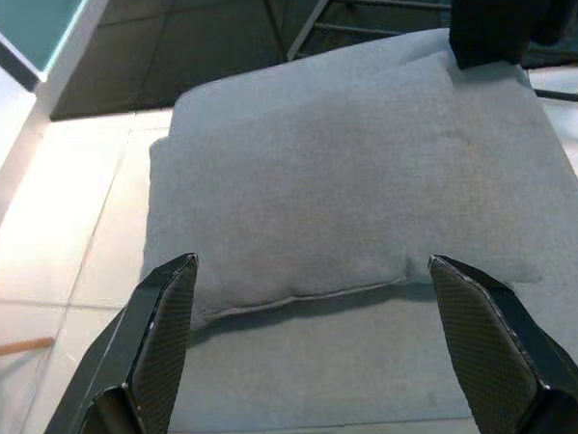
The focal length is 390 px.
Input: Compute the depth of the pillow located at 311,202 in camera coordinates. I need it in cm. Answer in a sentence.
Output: The distance from the camera to the pillow located at 311,202 is 37.4cm.
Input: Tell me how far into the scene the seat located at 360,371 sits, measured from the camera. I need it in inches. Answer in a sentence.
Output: The distance between the lens and the seat located at 360,371 is 15.6in.
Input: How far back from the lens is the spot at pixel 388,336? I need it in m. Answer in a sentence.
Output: The spot at pixel 388,336 appears at a camera distance of 0.402m.
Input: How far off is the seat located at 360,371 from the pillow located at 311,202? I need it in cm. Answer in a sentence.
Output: Between the pillow located at 311,202 and the seat located at 360,371, the distance is 17.9cm.
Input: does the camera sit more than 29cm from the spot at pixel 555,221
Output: yes
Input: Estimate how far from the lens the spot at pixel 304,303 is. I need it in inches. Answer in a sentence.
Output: Relative to the camera, the spot at pixel 304,303 sits at a depth of 17.2in.
